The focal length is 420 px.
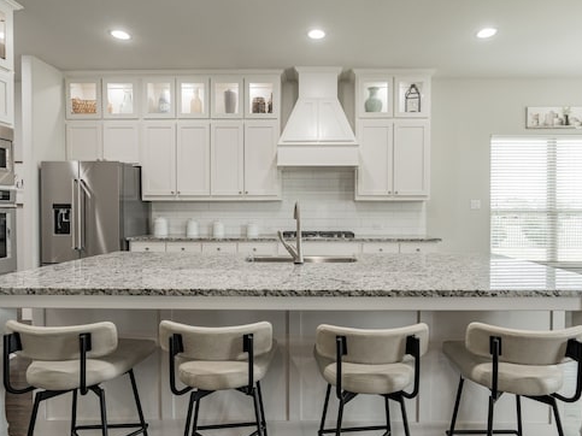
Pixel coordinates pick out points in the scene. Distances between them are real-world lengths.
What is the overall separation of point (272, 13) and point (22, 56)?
2.82m

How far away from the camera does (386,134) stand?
4.64 metres

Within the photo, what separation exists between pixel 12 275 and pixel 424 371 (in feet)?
6.99

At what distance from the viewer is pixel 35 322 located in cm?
221

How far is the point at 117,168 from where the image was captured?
437cm

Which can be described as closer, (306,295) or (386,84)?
(306,295)

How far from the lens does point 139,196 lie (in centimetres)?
486

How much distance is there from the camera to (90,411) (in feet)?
7.28

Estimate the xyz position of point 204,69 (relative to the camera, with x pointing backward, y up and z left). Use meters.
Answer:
(-4.73, 1.67, 0.97)

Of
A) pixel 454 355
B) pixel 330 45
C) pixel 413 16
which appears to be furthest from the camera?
pixel 330 45

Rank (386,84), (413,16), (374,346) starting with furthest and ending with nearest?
(386,84) → (413,16) → (374,346)

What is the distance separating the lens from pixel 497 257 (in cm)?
290

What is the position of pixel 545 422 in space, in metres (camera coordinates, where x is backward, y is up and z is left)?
(-2.05, -1.04, -1.29)

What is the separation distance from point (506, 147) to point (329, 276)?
4.04 metres

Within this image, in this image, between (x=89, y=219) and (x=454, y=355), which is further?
(x=89, y=219)

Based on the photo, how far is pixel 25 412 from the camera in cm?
261

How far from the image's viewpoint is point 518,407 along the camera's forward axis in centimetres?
185

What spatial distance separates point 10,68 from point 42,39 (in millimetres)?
799

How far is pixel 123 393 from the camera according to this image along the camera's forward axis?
2.21 m

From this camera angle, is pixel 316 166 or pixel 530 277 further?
pixel 316 166

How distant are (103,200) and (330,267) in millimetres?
3012

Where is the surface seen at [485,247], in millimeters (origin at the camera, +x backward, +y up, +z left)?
(-5003, -362, -2395)

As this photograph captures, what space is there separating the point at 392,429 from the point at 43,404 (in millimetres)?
1794
